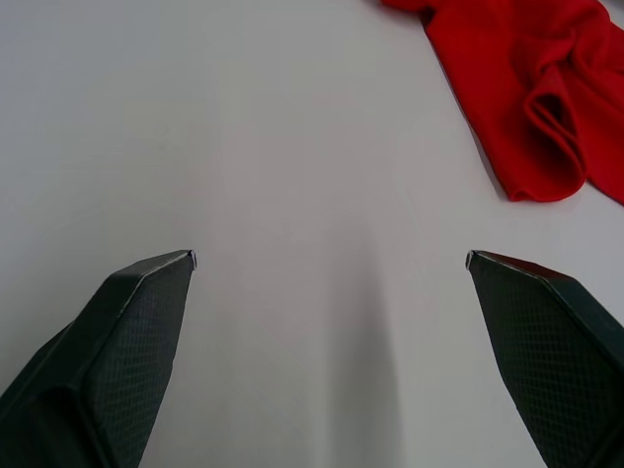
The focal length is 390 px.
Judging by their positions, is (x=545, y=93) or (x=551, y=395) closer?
(x=551, y=395)

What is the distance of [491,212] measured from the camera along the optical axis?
0.186m

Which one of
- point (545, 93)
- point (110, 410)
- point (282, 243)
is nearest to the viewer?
point (110, 410)

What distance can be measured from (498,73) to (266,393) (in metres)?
0.242

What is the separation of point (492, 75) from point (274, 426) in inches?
9.51

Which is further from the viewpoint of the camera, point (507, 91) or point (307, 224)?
point (507, 91)

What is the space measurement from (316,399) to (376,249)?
61 mm

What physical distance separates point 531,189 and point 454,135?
4.8 cm

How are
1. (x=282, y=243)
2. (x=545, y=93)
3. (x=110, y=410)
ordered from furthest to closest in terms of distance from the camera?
(x=545, y=93)
(x=282, y=243)
(x=110, y=410)

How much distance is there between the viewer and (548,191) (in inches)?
7.70

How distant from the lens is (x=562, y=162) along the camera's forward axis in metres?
0.208

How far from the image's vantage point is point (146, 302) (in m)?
0.070

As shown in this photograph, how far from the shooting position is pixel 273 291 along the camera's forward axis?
131 millimetres

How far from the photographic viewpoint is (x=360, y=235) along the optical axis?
0.153 meters

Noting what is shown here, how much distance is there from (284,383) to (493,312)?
63mm

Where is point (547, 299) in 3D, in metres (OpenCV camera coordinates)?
(0.042, 0.012, 0.068)

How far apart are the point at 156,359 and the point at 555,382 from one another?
7.2cm

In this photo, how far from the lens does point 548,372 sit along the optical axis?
6.6 cm

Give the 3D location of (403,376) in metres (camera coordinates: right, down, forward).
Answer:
(0.030, 0.048, 0.128)

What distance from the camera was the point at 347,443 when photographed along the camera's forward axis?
0.114 meters

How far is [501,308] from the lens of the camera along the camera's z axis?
8.3 cm

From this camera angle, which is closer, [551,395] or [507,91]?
[551,395]

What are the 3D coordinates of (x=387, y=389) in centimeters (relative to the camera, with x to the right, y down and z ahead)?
(2.5, 5.1, 12.5)
